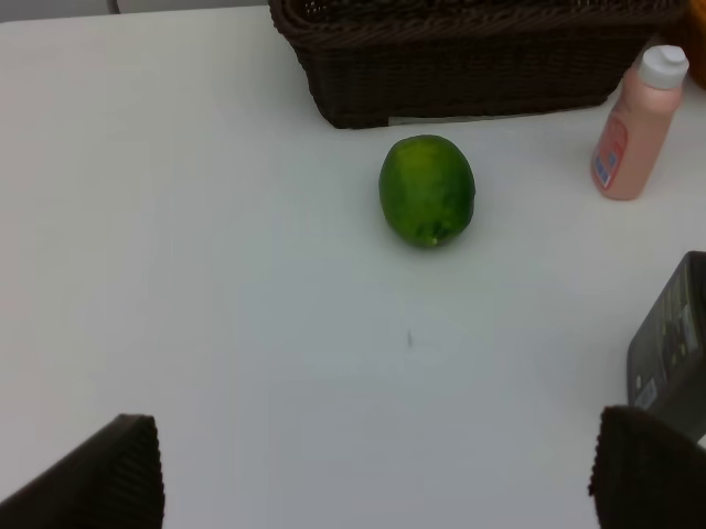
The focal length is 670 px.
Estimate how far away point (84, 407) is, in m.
0.385
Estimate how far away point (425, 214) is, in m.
0.420
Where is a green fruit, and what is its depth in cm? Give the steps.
Position in the image: (426, 190)
Edge pixels: (426, 135), (426, 248)
Size in pixels = 248 − 135 = 113 px
True size ≈ 7.5 cm
Distance from the camera = focal length × true size ÷ size in pixels = 670 × 7.5 ÷ 113 = 44.5 cm
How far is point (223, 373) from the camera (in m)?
0.397
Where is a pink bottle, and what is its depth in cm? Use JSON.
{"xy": [635, 127], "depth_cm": 42.7}
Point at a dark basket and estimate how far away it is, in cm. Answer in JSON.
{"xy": [474, 56], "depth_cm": 46.4}
